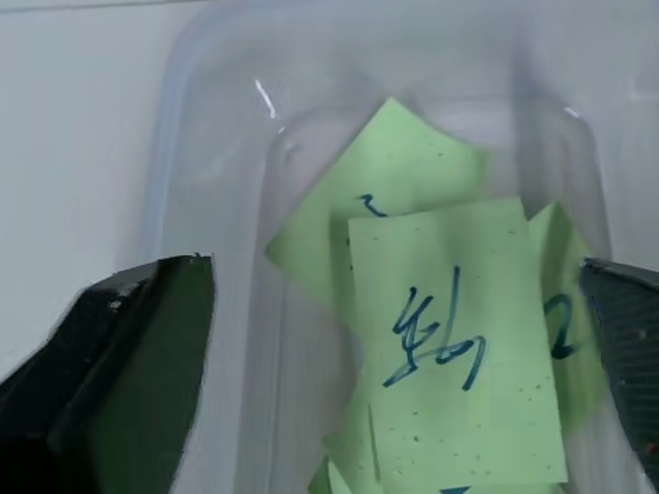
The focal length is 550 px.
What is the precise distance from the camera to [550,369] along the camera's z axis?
153mm

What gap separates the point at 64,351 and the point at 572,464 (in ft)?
0.466

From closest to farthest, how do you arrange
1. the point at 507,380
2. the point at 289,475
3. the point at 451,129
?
the point at 507,380 < the point at 289,475 < the point at 451,129

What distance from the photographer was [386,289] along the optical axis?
170 mm

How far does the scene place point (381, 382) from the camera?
0.162 meters

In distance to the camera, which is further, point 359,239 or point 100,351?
point 359,239

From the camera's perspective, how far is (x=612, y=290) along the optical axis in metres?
0.087

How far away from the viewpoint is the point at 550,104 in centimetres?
19.2

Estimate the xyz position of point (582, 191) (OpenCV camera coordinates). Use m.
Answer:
(0.085, -0.019, 0.180)

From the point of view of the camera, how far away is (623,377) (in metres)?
0.085

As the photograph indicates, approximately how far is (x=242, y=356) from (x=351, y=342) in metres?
0.039

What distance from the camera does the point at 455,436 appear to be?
0.495 feet

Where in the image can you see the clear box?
[212,106]

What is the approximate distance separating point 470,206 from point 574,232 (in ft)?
0.109

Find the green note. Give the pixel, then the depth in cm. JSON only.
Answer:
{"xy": [460, 355], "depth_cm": 15.7}

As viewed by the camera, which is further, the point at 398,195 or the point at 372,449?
the point at 398,195

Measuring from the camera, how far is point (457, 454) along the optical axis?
15.0 cm

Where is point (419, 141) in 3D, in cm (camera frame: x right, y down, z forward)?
(3.1, -3.7, 18.9)

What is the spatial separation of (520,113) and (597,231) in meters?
0.050
